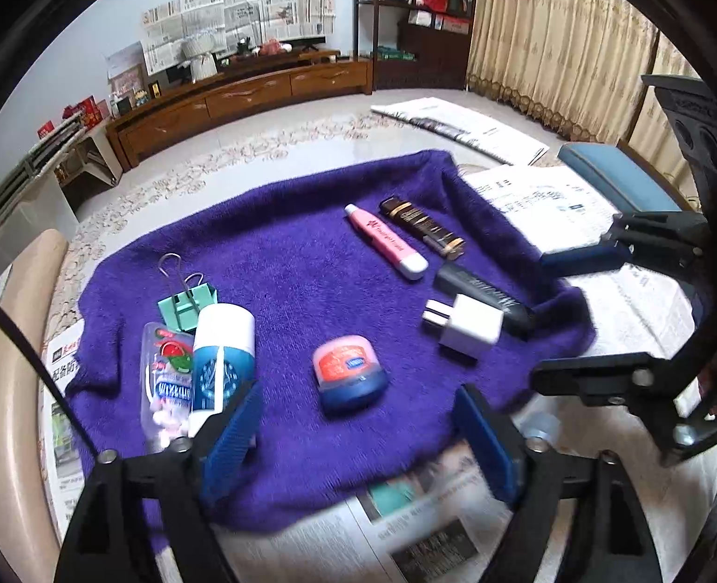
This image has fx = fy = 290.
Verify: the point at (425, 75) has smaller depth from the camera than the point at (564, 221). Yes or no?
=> no
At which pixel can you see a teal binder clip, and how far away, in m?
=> (187, 303), 0.165 m
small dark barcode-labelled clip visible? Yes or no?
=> no
